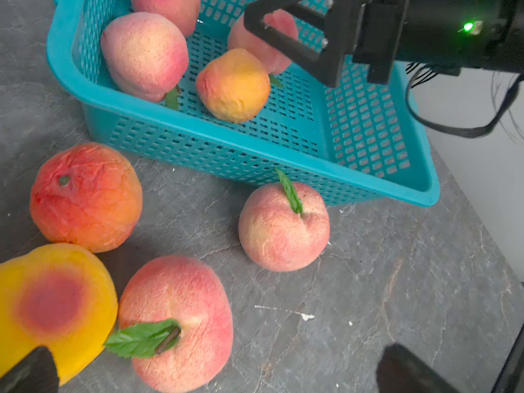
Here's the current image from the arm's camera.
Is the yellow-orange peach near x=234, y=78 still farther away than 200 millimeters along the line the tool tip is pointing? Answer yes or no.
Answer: Yes
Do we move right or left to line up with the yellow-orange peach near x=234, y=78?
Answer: Right
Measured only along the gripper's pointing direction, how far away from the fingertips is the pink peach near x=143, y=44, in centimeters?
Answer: 22.5 centimeters
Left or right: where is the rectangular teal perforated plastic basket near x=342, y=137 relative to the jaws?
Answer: Right
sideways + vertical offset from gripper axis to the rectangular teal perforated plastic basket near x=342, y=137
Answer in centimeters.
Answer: 15.8 centimeters right; 7.2 centimeters down
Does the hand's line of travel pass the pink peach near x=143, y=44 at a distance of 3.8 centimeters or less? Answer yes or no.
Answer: No
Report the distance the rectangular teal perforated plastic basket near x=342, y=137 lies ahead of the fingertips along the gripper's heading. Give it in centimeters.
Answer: 33.1 centimeters
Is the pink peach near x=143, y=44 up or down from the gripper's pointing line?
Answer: Up
